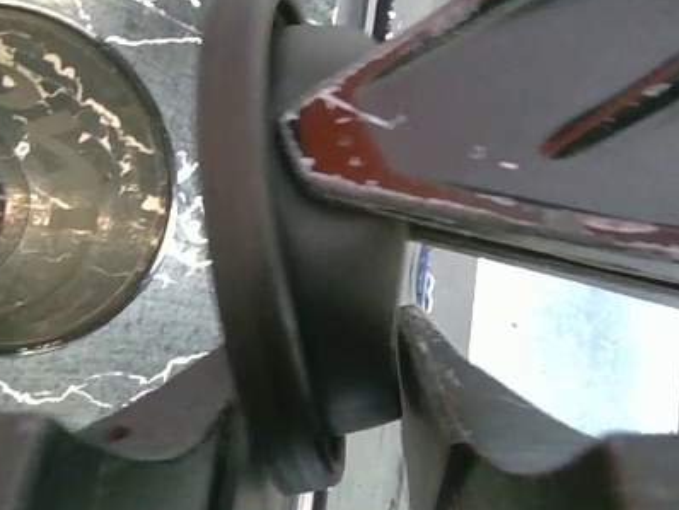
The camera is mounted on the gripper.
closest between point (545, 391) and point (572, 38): Point (572, 38)
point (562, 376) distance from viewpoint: 564 mm
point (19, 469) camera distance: 33 mm
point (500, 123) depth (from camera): 77 mm
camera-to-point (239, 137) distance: 82 mm
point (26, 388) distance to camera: 257 mm
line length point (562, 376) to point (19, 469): 577 mm
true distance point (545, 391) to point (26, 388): 410 mm
